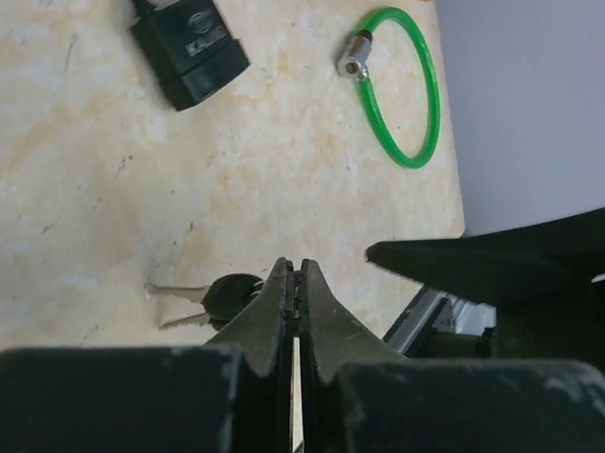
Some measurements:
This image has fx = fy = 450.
the depth at the spot at pixel (594, 261)? Use m. Return JSON. -> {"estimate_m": 0.168}
Give me the range from the camera to the spot at pixel (300, 323). Use m. Return JSON. -> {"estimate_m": 0.094}
Depth to the spot at pixel (95, 13), please. Use m. Return JSON. -> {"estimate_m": 0.207}
